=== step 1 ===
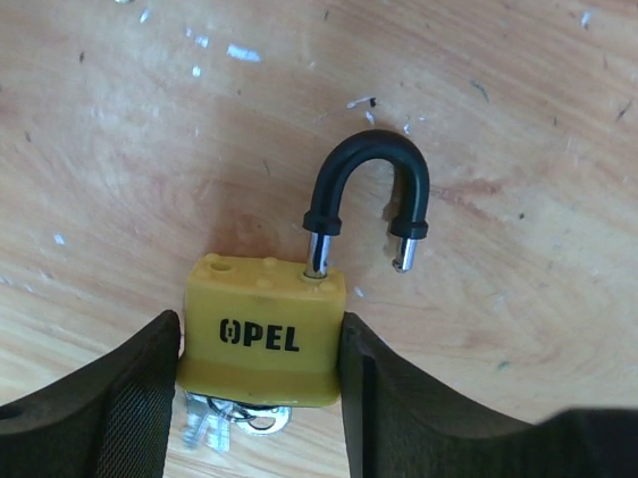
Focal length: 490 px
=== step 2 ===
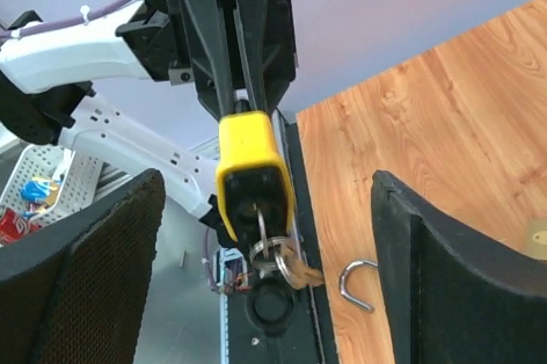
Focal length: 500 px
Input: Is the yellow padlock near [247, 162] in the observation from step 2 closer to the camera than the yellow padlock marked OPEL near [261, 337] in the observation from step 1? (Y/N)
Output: N
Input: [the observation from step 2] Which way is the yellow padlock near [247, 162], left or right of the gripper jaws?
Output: left
